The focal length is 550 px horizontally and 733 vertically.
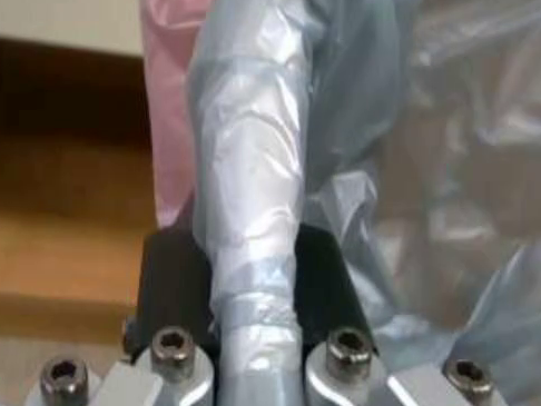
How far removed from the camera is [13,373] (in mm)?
504

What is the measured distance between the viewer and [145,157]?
0.66m

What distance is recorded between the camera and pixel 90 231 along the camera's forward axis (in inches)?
21.90

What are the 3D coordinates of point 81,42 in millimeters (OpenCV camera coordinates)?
(-134, -86, 370)

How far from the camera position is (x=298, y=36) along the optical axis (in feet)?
0.40

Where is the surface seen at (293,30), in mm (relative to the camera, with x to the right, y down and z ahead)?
(4, -28, 120)

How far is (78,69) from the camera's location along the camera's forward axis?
70.2 cm

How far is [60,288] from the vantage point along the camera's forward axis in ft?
1.65

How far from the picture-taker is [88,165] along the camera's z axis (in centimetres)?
61.7

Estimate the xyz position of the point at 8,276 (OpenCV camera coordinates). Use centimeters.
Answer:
(-25.2, 5.3, 49.1)

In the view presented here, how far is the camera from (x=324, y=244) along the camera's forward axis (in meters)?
0.12

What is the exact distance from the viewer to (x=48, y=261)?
1.691 feet
